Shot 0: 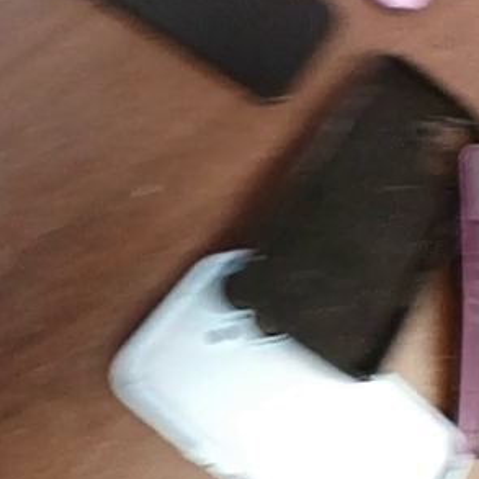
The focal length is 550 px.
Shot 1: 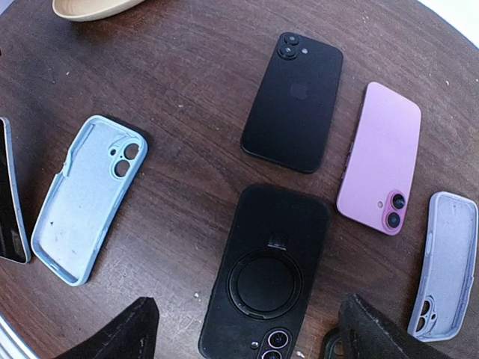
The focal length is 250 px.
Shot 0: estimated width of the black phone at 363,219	3.4 in.
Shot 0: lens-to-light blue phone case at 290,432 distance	8.8 in.
